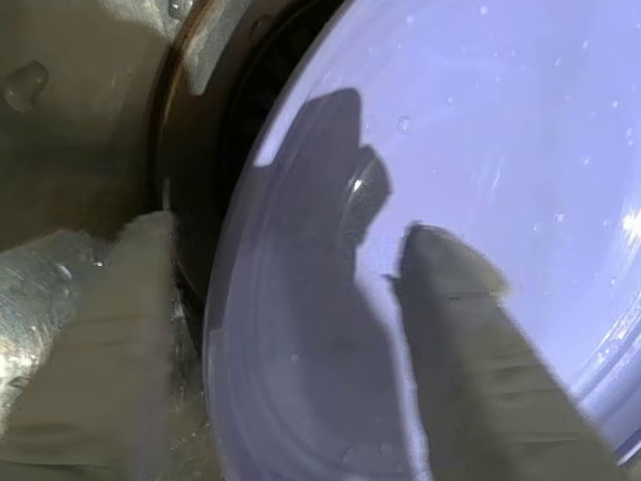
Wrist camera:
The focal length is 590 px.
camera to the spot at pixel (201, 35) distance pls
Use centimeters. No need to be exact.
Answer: Maybe 13 centimeters.
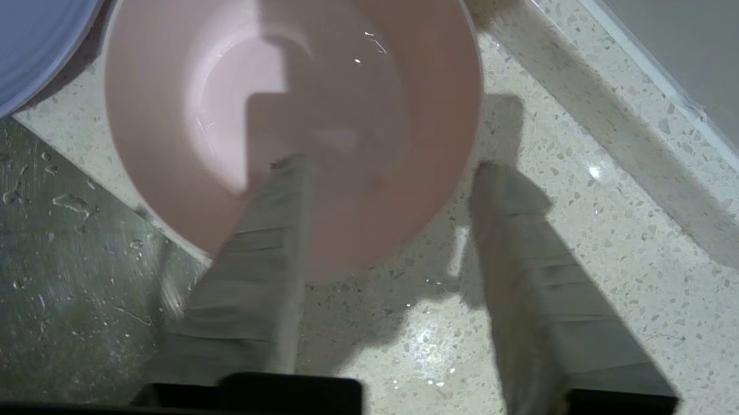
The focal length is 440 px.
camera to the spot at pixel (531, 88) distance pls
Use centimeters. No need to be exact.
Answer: Maybe 20 centimeters.
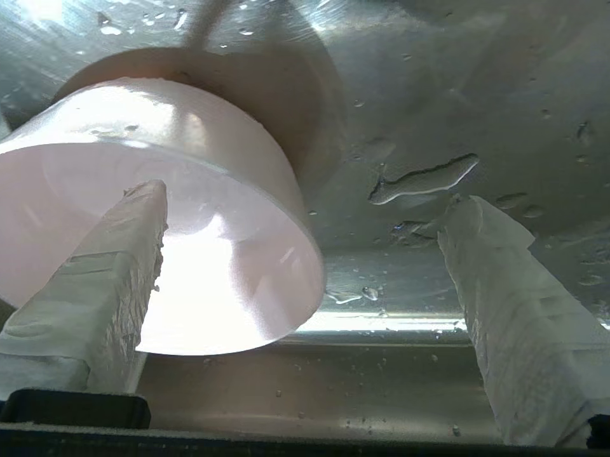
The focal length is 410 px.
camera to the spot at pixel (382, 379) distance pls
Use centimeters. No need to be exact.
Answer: Maybe 23 centimeters.
